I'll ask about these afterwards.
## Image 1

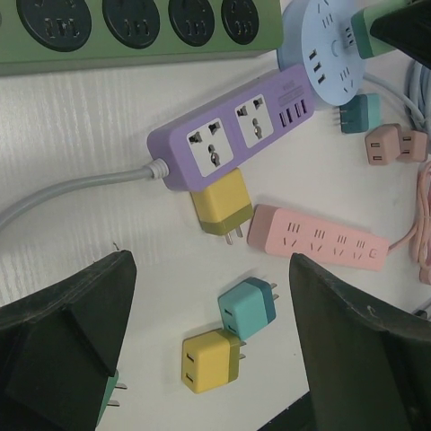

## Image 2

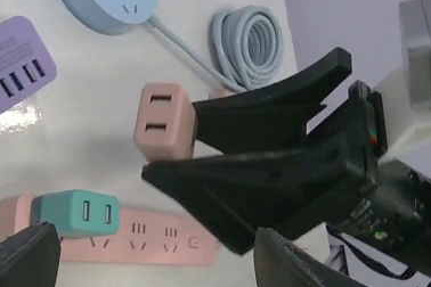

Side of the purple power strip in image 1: right.
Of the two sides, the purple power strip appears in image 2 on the left.
